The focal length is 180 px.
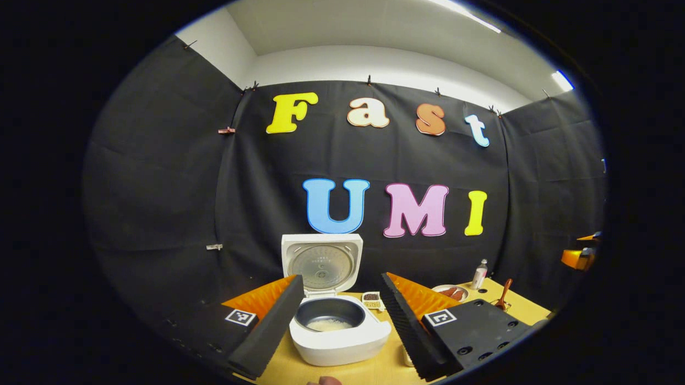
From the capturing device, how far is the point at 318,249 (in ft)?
1.565

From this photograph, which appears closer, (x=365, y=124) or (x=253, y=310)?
(x=253, y=310)

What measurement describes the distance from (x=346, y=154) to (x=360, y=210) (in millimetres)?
331

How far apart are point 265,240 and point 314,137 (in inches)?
27.18

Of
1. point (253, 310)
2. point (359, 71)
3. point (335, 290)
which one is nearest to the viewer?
point (253, 310)

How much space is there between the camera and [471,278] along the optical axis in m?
0.793

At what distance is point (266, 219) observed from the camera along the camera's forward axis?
2.851 feet

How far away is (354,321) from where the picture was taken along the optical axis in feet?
1.312

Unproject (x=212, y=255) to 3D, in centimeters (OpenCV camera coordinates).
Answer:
(-70.0, 38.3, 70.3)

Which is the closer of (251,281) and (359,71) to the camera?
(251,281)

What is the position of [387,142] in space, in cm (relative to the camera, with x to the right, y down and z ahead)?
(24.4, -30.3, 88.8)

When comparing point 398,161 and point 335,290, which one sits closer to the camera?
point 335,290

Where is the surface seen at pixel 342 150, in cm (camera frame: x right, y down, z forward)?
(-0.1, -24.6, 89.4)

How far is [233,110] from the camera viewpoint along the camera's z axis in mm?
876

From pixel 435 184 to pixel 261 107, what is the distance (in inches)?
46.21

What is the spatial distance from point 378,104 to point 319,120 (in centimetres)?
36.4

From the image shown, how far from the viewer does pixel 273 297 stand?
9.2 cm

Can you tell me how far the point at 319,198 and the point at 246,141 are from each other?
59.3 centimetres

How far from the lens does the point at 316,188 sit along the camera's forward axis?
88.3 cm

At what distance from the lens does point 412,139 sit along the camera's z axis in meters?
0.880

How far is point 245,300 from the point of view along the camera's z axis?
8.2 cm

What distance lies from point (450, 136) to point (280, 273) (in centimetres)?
136.4

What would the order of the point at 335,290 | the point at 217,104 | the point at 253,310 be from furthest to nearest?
the point at 217,104 → the point at 335,290 → the point at 253,310
